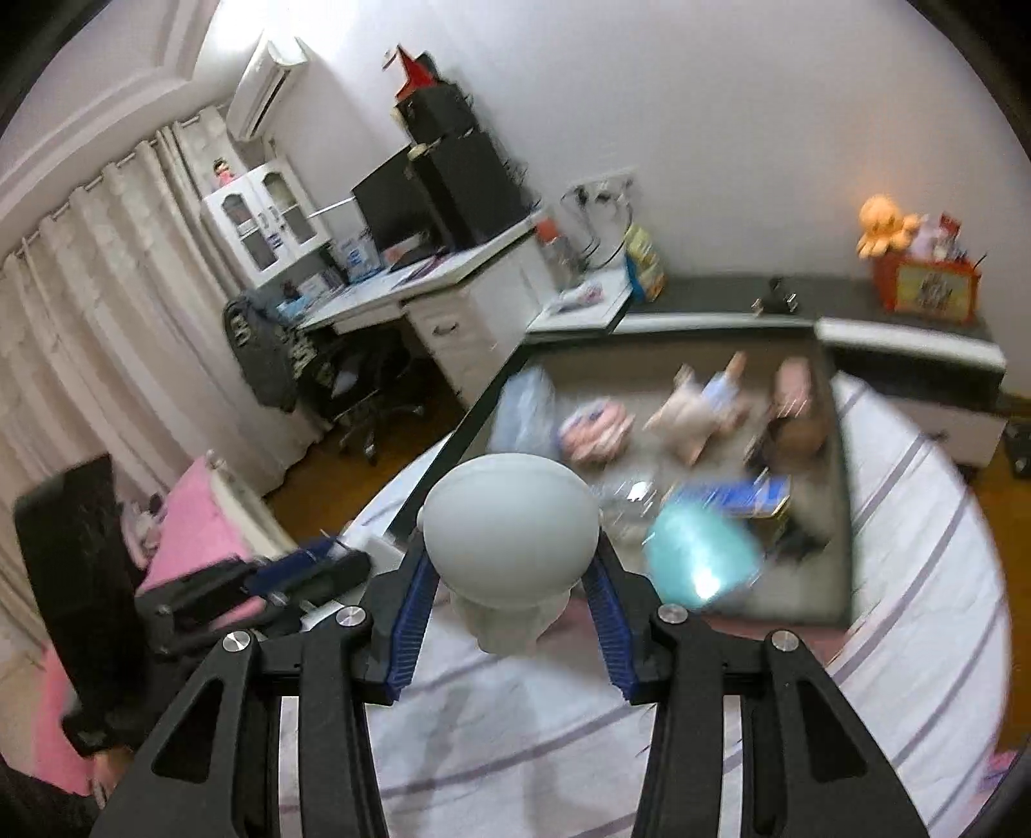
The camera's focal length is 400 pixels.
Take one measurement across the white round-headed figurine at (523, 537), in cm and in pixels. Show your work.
Physical size: about 4.4 cm
Opposite edges: (447, 585), (592, 495)
Apparent size = sqrt((592 - 447)^2 + (585 - 495)^2) = 171 px
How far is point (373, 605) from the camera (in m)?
0.08
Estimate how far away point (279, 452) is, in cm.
227.2
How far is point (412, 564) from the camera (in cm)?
9.6
